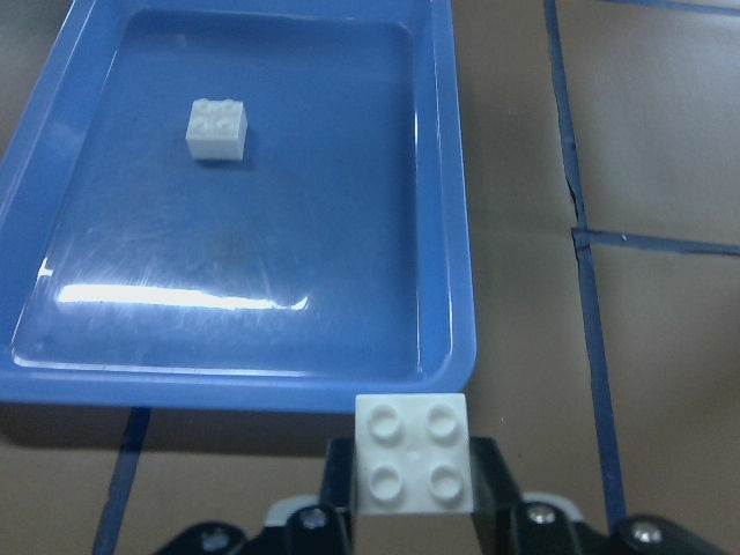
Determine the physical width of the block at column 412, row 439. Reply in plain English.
Edge to edge, the block at column 412, row 439 spans 3.0 cm.

